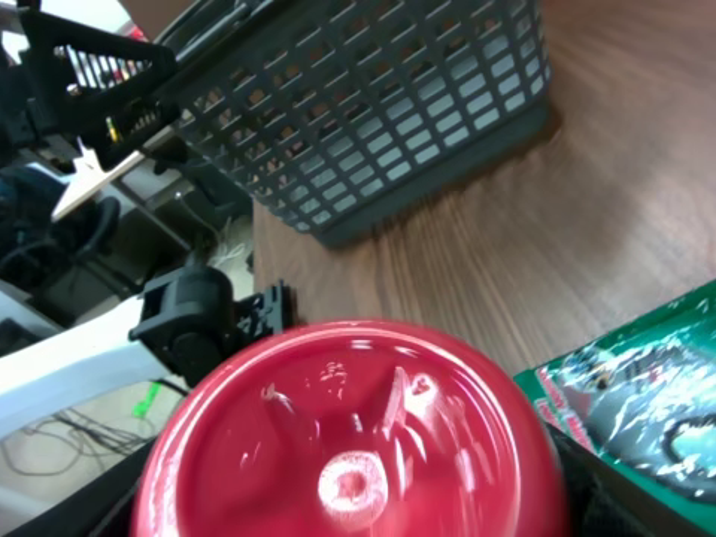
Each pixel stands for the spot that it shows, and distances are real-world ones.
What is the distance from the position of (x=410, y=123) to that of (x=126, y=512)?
47.8 cm

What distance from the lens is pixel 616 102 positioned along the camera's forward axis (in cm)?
50.2

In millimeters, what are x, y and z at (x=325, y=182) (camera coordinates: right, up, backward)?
(-35, 95, -535)

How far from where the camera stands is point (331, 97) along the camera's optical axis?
0.46 meters

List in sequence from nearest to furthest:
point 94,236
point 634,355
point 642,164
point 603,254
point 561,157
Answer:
point 634,355, point 603,254, point 642,164, point 561,157, point 94,236

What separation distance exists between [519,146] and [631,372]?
1.085 ft

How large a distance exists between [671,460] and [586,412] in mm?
47

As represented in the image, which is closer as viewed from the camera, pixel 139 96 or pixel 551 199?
pixel 139 96

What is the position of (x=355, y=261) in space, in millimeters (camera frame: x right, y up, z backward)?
(-2, 8, -569)

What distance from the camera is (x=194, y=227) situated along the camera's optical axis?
2673 millimetres

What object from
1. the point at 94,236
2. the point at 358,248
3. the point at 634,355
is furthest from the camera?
the point at 94,236

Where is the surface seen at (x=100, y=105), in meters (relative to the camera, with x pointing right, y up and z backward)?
(-0.165, 0.105, -0.310)

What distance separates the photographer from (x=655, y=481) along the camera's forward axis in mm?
239

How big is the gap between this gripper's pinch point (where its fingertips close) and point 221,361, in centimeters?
31.7

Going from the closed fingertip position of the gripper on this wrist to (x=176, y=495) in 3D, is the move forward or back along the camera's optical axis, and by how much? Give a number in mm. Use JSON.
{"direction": "back", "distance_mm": 26}

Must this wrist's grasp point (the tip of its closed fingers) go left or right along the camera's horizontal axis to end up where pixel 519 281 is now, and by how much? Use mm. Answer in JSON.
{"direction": "right", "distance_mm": 142}

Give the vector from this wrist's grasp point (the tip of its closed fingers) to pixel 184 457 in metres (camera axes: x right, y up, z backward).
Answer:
(-0.027, 0.007, 0.024)

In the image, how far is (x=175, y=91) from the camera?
0.42 m

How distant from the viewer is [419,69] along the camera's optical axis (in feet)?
1.51

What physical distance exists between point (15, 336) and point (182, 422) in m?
2.93

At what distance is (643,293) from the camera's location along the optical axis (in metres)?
0.36

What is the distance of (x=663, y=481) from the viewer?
237mm

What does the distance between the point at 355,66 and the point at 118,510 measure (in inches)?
17.33

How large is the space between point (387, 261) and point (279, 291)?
134 mm

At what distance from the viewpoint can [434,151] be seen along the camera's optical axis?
1.741 ft

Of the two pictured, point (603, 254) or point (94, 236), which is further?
point (94, 236)

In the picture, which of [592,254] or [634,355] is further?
[592,254]
